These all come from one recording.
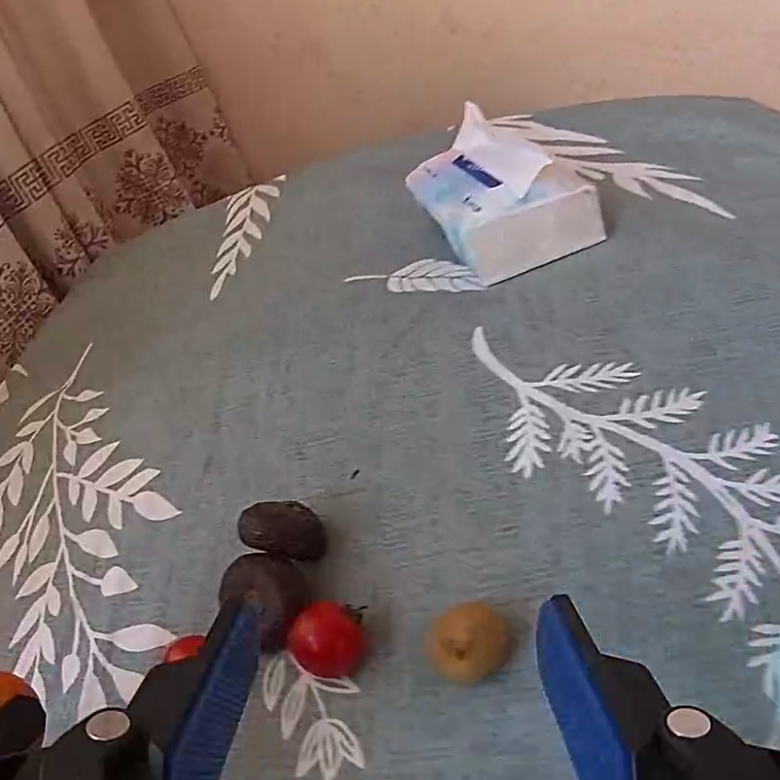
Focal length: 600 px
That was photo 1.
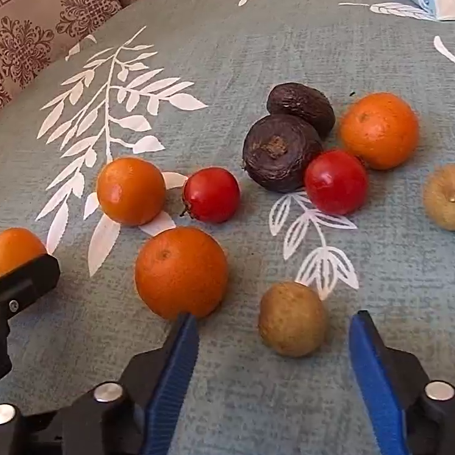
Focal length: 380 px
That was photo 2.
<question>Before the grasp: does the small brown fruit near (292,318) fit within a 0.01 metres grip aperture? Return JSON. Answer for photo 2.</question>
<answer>{"value": false}</answer>
